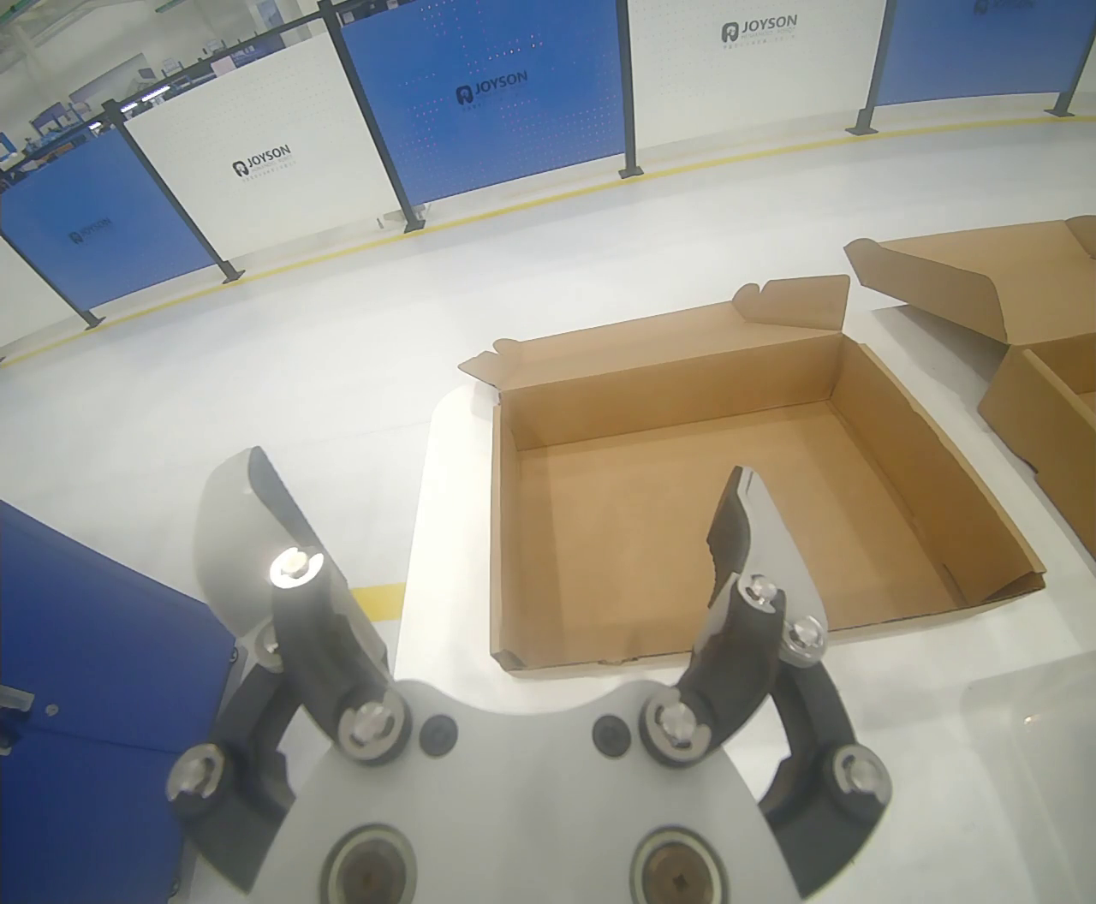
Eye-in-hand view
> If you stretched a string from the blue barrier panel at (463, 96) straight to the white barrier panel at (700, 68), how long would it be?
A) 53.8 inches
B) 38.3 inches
A
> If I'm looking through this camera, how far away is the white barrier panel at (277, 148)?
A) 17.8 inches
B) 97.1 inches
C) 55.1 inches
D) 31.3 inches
B
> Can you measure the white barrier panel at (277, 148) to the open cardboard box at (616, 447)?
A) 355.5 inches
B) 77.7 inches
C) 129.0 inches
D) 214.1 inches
C
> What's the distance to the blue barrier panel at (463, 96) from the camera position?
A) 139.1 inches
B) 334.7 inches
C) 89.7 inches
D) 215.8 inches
C
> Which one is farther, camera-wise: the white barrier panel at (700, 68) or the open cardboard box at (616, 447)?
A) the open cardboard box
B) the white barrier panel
B
